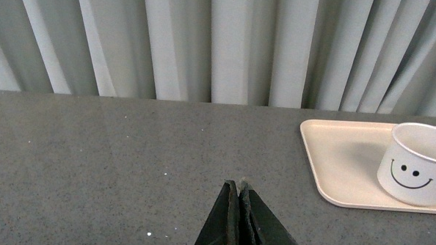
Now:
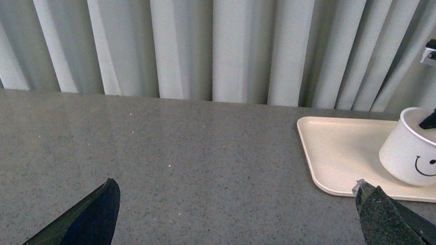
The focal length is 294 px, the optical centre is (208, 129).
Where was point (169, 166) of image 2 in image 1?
[165, 174]
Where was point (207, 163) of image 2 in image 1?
[205, 171]
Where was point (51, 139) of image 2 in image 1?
[41, 144]
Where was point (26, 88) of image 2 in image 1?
[18, 89]
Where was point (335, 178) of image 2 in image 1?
[341, 187]
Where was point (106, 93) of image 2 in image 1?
[101, 94]
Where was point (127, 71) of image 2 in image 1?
[122, 71]
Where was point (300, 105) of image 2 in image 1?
[303, 106]
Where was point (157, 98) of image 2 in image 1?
[153, 100]
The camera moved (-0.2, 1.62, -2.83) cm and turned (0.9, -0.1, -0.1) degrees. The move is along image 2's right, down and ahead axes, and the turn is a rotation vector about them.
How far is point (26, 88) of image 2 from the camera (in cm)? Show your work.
Same point in image 1: (18, 89)
Lens distortion: small
With the camera's turn undone = (18, 89) rotated by (-0.9, 0.1, 0.1) degrees = (19, 93)
Disparity in x = 19 - 26 = -7 px, too small to triangulate
Estimated depth ≈ 74.0 cm
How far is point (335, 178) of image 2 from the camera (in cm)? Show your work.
Same point in image 1: (341, 187)
Lens distortion: small
With the camera's turn undone = (341, 187) rotated by (-0.9, 0.1, 0.1) degrees = (342, 192)
Disparity in y = 192 - 178 = 14 px
Pixels from centre = 192 - 129 = 63 px
Depth = (focal length · move down - pixels from centre · move ahead) / disparity = (294 · 1.62 - 63 · (-2.83)) / 14 = (476.28 - (-178.29)) / 14 = 654.57 / 14 = 46.8 cm
